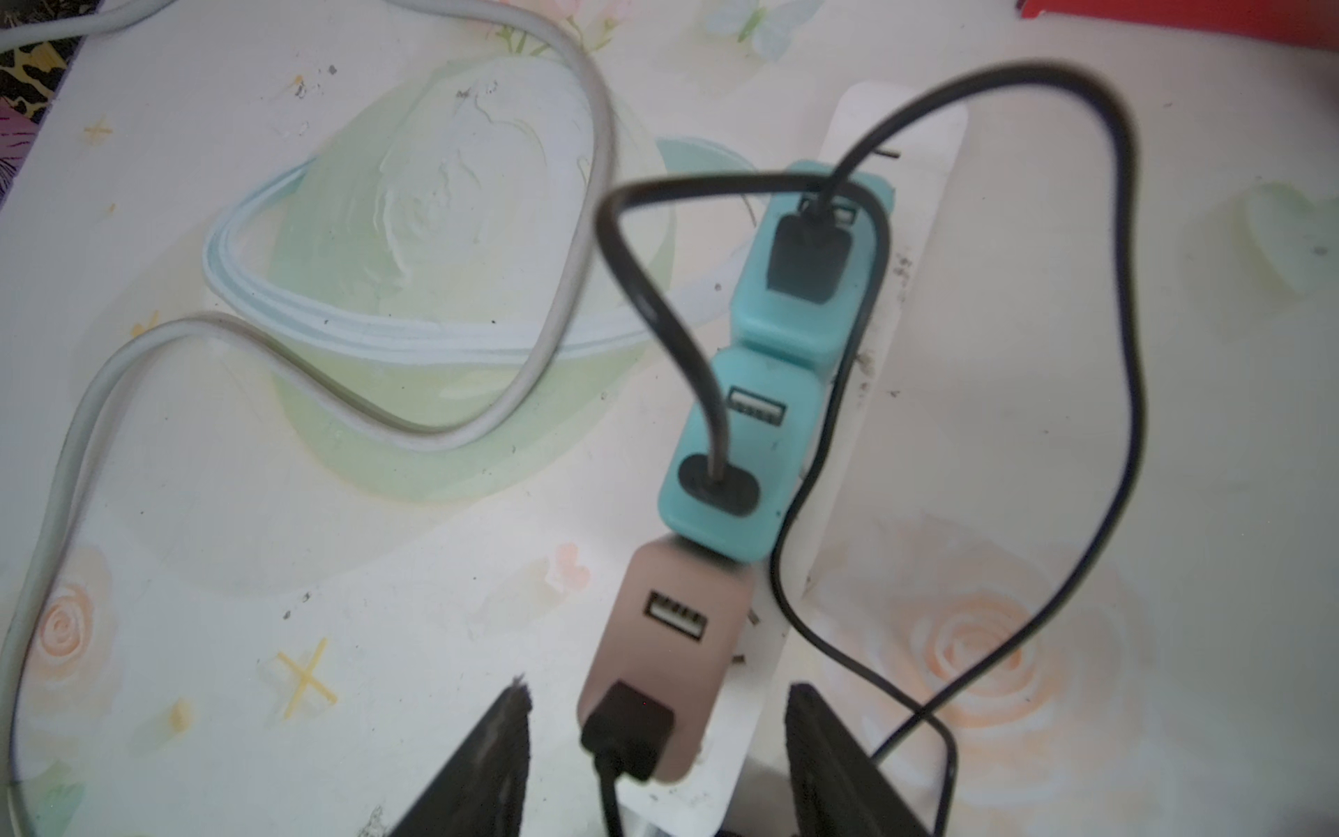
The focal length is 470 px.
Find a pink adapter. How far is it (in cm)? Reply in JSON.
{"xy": [674, 615], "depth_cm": 9.6}
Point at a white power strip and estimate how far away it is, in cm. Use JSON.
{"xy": [922, 217], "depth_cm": 15.4}
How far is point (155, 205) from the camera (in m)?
0.249
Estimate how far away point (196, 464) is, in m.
0.216
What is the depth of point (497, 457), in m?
0.186
